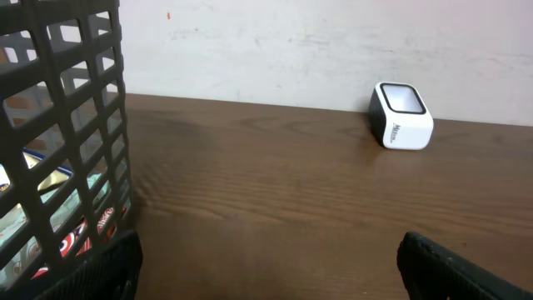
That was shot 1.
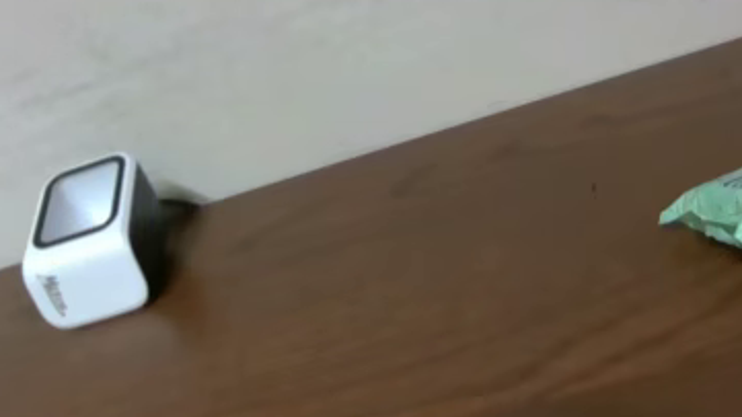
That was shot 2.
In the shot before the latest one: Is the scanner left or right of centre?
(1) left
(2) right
(2)

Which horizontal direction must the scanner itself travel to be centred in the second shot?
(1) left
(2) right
(2)

